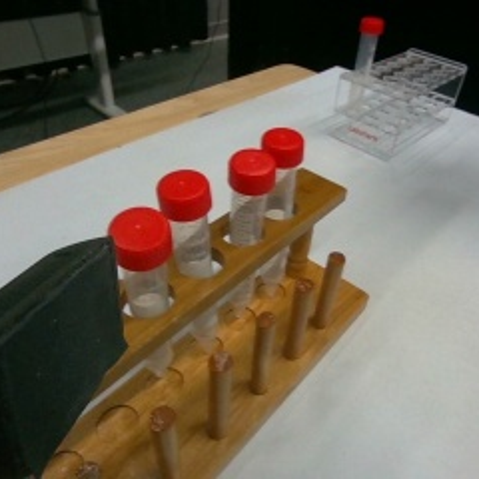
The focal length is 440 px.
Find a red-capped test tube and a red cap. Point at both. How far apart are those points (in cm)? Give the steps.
Red-capped test tube: at (252, 162), depth ≈ 18.5 cm
Red cap: at (140, 232), depth ≈ 14.4 cm
Offset across the image ≈ 4.6 cm
Depth offset = 18.5 - 14.4 = 4.1 cm
Distance = √(offset across the image² + depth offset²) = √(4.6² + 4.1²) = 6.2 cm
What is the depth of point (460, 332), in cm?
29.6
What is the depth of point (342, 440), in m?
0.232
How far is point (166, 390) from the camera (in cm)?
22.8
